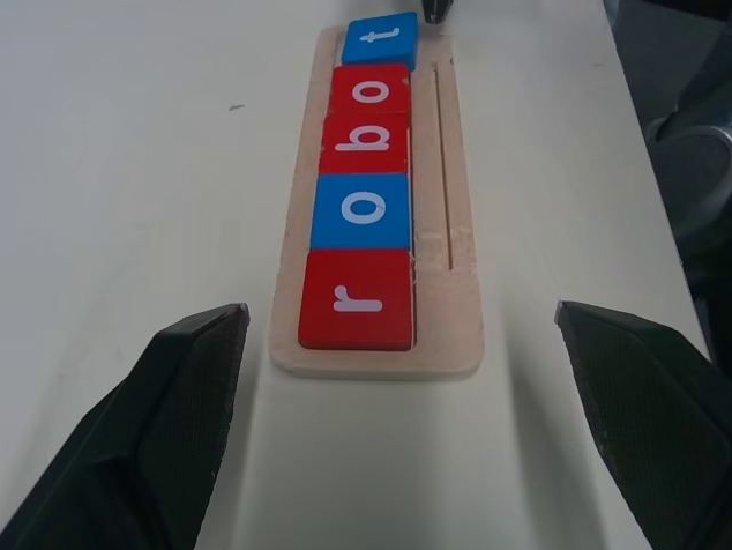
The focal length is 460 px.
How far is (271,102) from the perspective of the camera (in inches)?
7.75

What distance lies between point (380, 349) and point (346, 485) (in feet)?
0.116

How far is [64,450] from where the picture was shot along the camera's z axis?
0.199 feet

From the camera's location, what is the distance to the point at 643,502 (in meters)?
0.073

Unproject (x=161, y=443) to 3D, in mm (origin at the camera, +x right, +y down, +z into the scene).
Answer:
(-29, 24, 65)

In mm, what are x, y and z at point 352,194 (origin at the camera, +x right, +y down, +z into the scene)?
(-4, -26, 151)

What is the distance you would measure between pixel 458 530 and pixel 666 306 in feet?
0.296

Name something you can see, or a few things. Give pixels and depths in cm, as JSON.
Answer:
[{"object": "wooden tray", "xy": [454, 205], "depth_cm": 15.2}]

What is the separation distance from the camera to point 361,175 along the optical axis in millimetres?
155

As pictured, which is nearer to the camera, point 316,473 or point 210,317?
point 210,317

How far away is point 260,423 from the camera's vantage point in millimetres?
122

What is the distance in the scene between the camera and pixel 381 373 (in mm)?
123

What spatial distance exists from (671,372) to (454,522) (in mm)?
64

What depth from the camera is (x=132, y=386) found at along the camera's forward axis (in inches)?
2.68

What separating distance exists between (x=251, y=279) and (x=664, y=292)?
0.129 meters

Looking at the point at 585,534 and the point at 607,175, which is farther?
the point at 607,175

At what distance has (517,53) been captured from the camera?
0.205 meters

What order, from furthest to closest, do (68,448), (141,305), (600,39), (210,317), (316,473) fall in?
1. (600,39)
2. (141,305)
3. (316,473)
4. (210,317)
5. (68,448)
